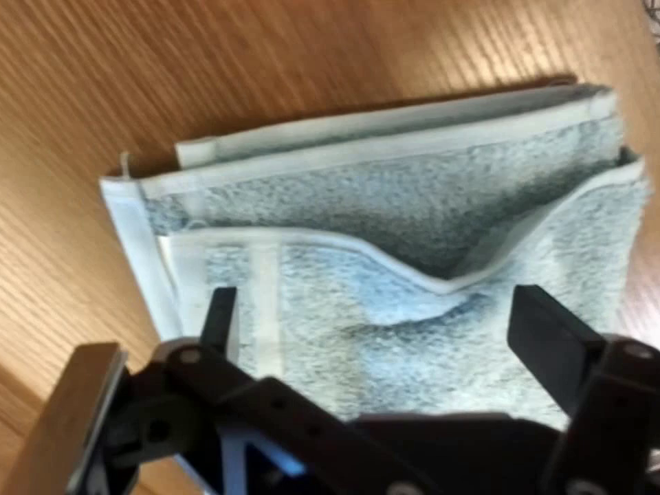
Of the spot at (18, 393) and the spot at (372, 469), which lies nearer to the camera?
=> the spot at (372, 469)
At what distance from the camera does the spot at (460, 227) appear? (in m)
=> about 0.186 meters
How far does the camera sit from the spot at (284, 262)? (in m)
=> about 0.179 meters
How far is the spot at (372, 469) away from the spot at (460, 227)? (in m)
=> about 0.125 meters
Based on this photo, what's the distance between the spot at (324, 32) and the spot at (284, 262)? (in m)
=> about 0.077 meters
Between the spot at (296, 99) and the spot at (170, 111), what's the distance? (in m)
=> about 0.042 meters
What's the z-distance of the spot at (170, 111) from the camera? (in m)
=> about 0.164 meters
